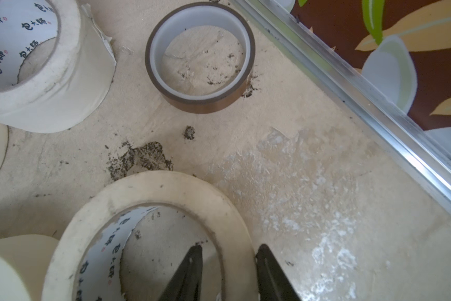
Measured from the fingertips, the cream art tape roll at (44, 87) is 162 millimeters away.
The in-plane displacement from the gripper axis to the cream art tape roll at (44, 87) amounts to 129 millimeters left and 73 millimeters up.
